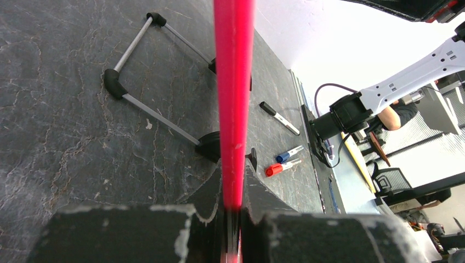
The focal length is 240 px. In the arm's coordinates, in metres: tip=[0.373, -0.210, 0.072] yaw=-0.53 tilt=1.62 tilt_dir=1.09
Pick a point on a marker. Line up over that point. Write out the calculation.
Marker: at (264, 105)
Where the gripper would land: (168, 200)
Gap right in the picture ≈ 0.152 m
Gap up in the picture ≈ 0.248 m
Picture right, in the arm's axes = (cos(yaw), sin(yaw)) = (cos(-0.53), sin(-0.53)) = (0.863, -0.506)
Picture up, in the arm's axes = (-sin(yaw), cos(yaw)) = (0.506, 0.863)
Move = gap right × picture right + gap up × picture up = 0.152 × (0.863, -0.506) + 0.248 × (0.506, 0.863) = (0.257, 0.137) m
Goal = tip + move = (0.373, -0.210) + (0.257, 0.137) = (0.630, -0.073) m
Length of the move = √(0.257² + 0.137²) = 0.291 m
Already lined up (within 0.02 m)? 0.291 ≥ 0.02, so no
